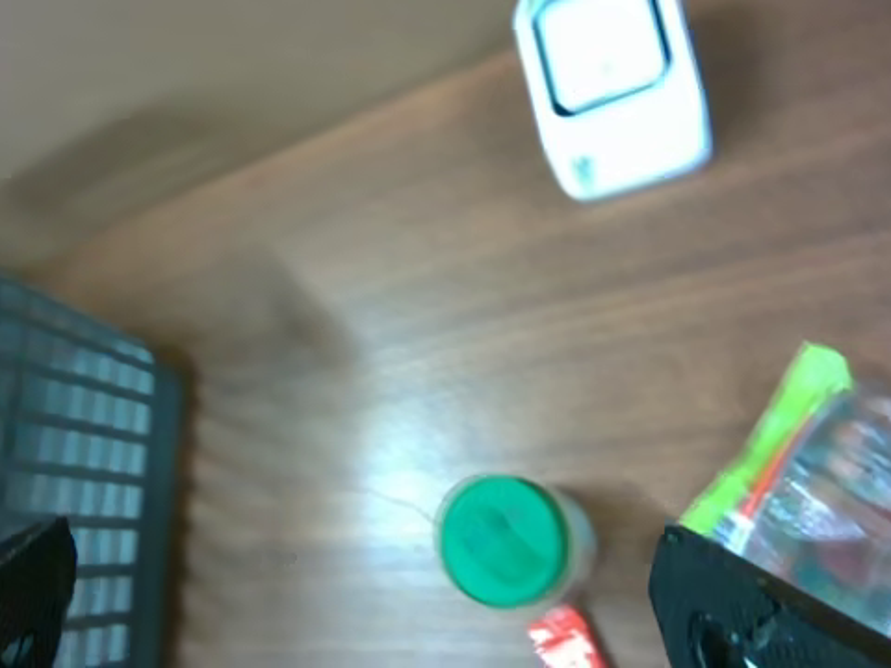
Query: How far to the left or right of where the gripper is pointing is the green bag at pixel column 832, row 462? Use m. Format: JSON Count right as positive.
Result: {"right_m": 0.223}
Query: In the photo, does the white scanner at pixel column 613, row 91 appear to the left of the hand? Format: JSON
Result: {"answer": false}
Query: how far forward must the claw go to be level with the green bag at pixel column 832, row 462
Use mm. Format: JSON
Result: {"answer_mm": 162}
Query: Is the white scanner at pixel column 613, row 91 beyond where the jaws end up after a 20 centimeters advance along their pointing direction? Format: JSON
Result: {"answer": true}
